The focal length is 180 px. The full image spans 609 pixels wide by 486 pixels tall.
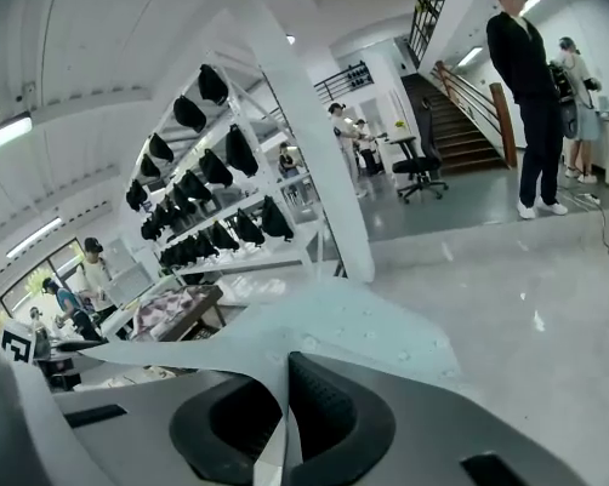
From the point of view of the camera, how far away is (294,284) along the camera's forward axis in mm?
1710

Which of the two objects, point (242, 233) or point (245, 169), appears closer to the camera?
point (245, 169)

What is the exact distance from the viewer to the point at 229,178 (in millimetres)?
1030

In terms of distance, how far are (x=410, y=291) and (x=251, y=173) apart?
1354 millimetres

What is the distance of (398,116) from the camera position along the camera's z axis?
2.561 m

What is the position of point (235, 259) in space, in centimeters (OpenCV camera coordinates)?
(-56.6, 13.5, 145.4)

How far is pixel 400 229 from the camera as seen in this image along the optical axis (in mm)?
1559

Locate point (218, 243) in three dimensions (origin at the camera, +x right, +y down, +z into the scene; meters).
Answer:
(-0.605, -0.008, 1.230)

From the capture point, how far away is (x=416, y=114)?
2.179 metres

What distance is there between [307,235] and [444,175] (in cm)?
269.6

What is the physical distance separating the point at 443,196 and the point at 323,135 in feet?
5.251

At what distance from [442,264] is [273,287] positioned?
1.567 m

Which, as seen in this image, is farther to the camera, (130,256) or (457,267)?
(130,256)

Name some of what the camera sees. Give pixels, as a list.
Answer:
- tablecloth (333,327)

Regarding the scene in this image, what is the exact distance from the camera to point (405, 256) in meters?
1.473

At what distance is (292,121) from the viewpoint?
3.874 ft

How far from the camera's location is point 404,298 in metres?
1.233

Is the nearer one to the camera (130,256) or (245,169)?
(245,169)
